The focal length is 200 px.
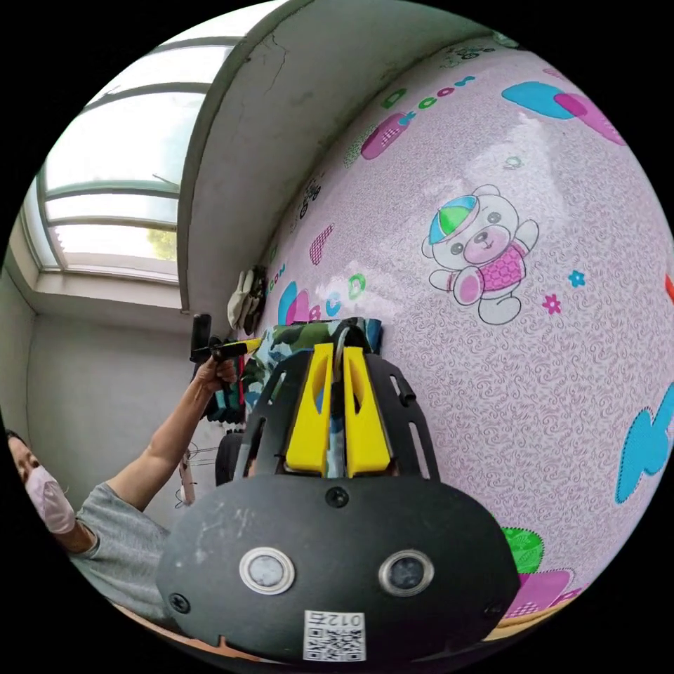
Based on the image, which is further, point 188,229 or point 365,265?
point 188,229

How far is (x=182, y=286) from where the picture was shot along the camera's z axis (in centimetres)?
103.5

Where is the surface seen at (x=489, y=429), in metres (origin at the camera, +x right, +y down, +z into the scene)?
(0.130, 0.074, 0.129)

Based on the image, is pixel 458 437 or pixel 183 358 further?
pixel 183 358

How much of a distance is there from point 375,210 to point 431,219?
0.122m

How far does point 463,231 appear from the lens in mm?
163

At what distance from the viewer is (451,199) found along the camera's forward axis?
171 millimetres

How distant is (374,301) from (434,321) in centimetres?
9.7

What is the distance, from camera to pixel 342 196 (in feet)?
1.213

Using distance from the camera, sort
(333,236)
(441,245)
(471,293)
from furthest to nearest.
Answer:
(333,236), (441,245), (471,293)

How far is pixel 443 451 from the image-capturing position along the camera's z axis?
16.0 centimetres

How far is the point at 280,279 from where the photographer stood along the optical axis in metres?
0.637

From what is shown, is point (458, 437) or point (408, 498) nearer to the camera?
point (408, 498)

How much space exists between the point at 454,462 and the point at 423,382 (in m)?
0.088

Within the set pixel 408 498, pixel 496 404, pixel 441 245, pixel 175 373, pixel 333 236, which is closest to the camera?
pixel 408 498

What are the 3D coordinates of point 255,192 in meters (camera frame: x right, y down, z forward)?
(-0.336, -0.611, 0.618)

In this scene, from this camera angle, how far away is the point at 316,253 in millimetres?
436

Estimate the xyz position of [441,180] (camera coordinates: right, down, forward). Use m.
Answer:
(0.132, -0.209, 0.180)

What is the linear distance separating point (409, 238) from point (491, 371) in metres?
0.185

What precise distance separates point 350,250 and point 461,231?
0.199 meters

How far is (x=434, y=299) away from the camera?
0.629 ft

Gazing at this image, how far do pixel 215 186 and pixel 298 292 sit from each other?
0.621 metres

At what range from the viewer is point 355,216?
12.75 inches
